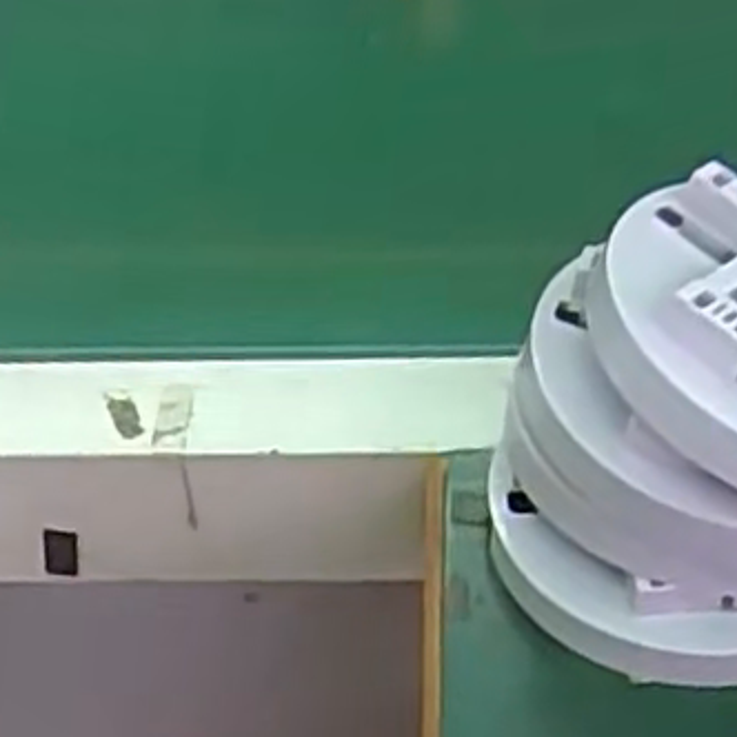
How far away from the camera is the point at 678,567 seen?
326 mm

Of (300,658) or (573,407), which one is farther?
(300,658)

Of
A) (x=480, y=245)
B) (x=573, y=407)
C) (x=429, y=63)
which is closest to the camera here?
(x=573, y=407)

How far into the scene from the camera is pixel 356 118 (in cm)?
103.7

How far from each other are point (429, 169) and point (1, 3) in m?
0.329

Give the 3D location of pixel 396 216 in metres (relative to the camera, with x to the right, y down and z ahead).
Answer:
(0.023, -0.125, 1.171)

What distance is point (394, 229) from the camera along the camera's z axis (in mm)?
1197

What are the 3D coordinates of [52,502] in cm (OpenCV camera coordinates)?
(-9.4, 4.0, 41.6)

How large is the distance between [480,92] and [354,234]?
0.320m

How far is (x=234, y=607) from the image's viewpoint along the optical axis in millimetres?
443

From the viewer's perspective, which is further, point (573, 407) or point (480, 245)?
point (480, 245)

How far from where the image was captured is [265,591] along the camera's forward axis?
441 millimetres

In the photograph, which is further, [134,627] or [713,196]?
[134,627]

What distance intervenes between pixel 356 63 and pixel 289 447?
0.631 m

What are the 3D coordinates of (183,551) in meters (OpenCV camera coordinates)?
(-0.057, 0.056, 0.429)

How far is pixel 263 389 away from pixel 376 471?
0.135 feet

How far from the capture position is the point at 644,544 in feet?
1.068

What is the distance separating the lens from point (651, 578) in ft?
1.083

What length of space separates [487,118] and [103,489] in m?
0.647

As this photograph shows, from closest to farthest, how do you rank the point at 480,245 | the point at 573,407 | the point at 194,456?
the point at 573,407 < the point at 194,456 < the point at 480,245

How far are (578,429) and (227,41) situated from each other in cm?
70.6

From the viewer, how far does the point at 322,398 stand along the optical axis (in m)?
0.403

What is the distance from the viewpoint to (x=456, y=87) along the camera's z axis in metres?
0.968
